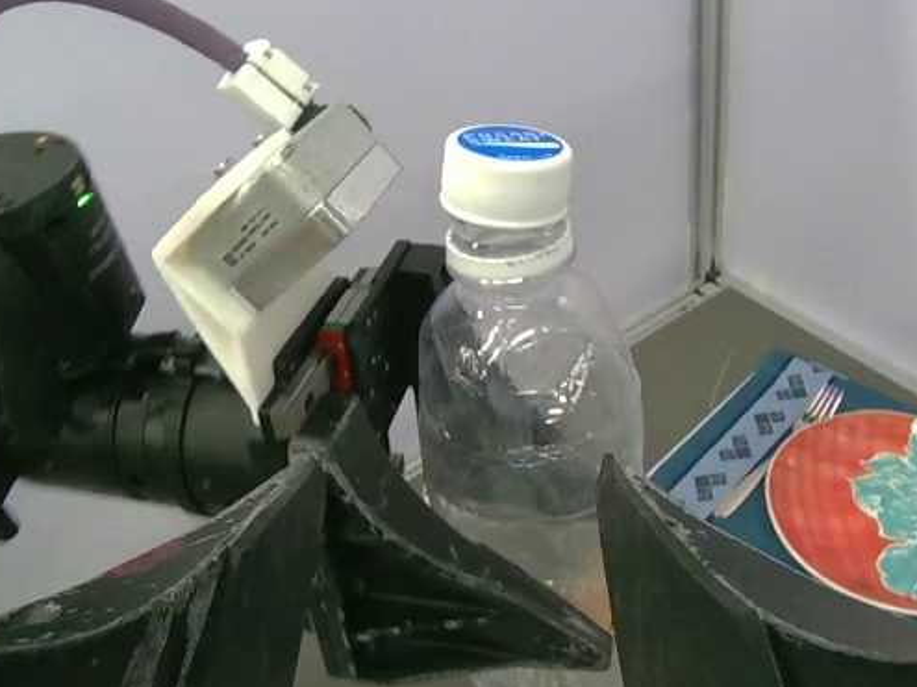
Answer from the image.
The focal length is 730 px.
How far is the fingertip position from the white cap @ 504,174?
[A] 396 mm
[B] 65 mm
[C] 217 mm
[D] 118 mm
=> B
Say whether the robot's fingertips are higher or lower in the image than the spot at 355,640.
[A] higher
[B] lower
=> A
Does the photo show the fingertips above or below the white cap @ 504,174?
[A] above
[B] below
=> B
